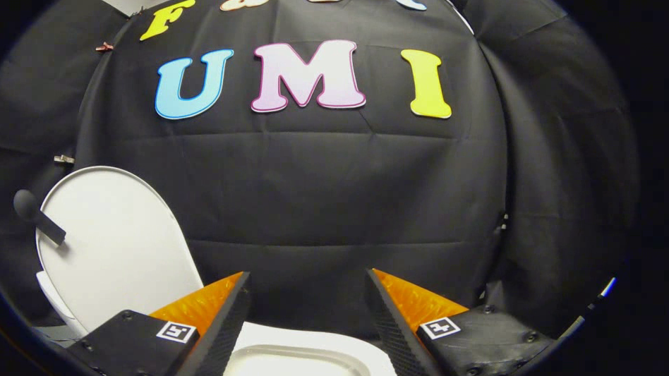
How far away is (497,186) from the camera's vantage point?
2.220 feet

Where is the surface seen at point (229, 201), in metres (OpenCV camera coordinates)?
(-0.337, 0.053, 0.680)

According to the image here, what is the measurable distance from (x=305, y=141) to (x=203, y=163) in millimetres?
351

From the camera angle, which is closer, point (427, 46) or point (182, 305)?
point (182, 305)

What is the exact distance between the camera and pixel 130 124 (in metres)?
0.592

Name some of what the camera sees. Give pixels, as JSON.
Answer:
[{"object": "dark handle", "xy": [38, 216]}, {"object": "white toilet lid", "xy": [115, 247]}]

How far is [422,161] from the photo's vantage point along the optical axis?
673 millimetres

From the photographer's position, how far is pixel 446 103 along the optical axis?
65.5 centimetres

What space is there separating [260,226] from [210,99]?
508mm

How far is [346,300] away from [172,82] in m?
1.112

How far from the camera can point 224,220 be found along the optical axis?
2.252 feet

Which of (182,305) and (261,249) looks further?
(261,249)

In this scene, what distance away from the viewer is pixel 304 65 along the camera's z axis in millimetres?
622

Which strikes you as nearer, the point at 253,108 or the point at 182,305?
the point at 182,305

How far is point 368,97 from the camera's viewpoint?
649 mm

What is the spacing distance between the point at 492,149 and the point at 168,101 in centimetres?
119.1

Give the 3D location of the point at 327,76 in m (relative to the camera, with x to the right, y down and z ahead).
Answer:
(-0.012, -0.397, 0.630)

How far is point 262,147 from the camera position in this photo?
0.664 m
